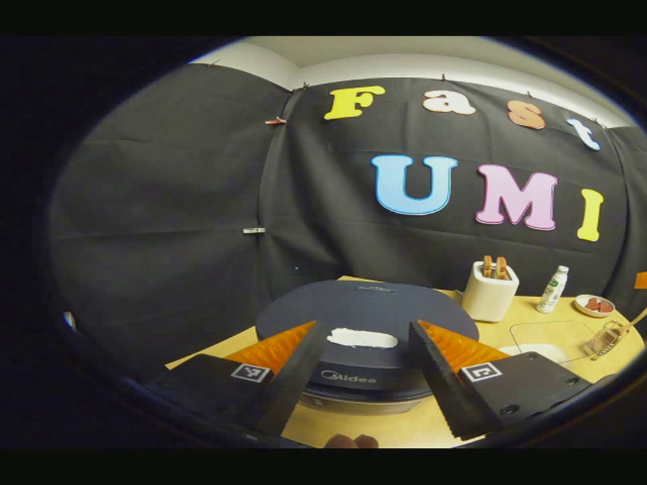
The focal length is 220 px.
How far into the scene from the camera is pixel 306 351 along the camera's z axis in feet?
0.35

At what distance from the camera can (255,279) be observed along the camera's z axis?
43.33 inches

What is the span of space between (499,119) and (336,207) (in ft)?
2.79

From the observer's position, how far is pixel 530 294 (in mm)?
550

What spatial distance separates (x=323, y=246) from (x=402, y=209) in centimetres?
40.2

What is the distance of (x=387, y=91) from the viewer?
0.73 meters

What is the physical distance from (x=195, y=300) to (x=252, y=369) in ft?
3.11

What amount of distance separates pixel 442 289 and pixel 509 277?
341 mm

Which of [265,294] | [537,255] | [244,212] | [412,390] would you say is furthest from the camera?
[265,294]

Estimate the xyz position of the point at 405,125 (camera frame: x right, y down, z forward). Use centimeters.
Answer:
(31.3, -56.0, 72.2)

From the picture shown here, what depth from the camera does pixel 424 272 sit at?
77.1cm

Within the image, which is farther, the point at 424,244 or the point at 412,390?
the point at 424,244

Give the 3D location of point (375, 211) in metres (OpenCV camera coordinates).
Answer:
(0.206, -0.144, 0.831)

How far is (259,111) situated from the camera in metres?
0.91

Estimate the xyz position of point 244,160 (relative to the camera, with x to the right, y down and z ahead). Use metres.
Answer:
(-0.407, -0.448, 0.939)

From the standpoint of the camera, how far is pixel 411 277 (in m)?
0.80

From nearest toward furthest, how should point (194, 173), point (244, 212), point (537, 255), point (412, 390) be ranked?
point (412, 390)
point (537, 255)
point (194, 173)
point (244, 212)

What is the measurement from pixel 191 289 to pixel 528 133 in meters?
1.63

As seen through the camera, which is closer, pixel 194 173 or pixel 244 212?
pixel 194 173

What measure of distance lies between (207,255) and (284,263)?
395 mm

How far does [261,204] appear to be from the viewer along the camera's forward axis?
42.17 inches

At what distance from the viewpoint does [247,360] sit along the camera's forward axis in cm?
9.3
